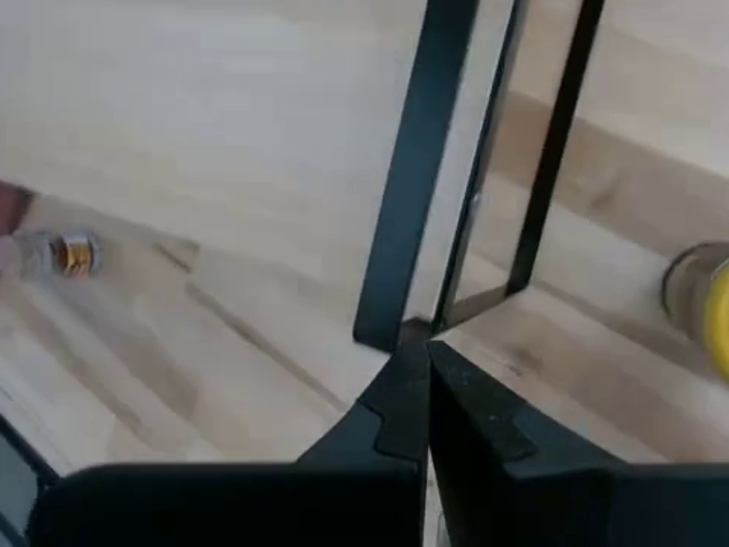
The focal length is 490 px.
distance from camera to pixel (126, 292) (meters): 0.40
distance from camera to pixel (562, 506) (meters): 0.04
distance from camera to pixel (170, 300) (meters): 0.38
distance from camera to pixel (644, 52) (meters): 0.23
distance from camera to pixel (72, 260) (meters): 0.39
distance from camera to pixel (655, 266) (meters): 0.24
